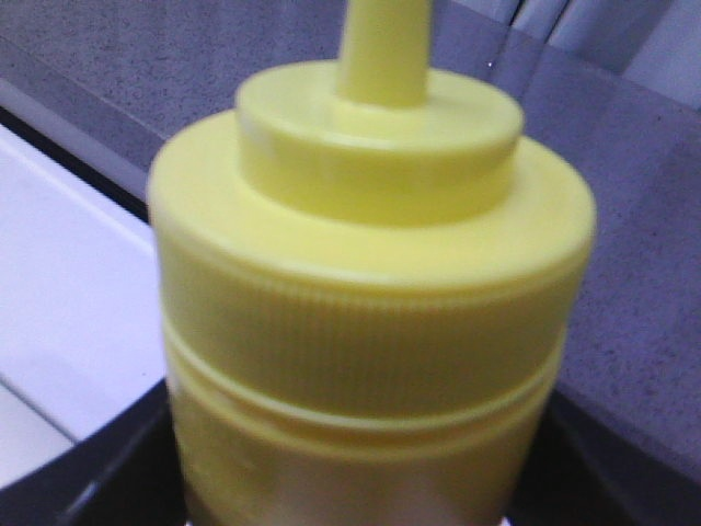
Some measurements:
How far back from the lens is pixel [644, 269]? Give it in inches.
16 inches.

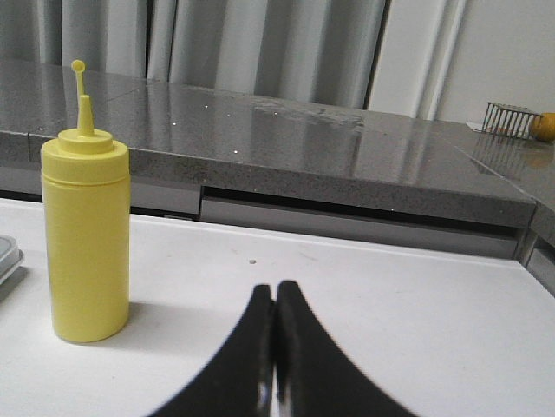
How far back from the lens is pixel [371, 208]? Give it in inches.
23 inches.

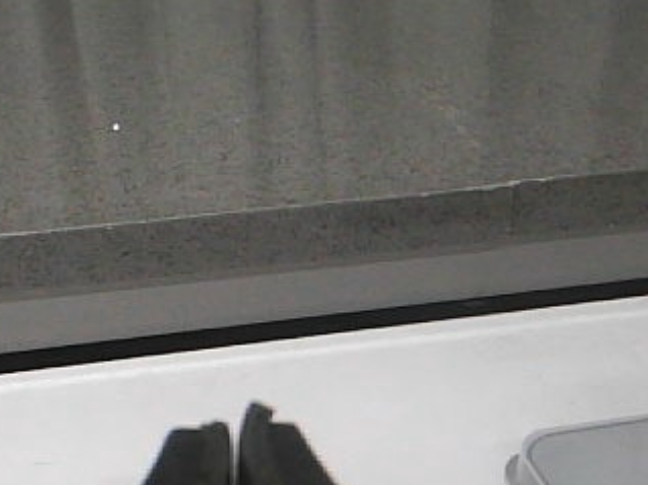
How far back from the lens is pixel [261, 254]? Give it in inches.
23 inches.

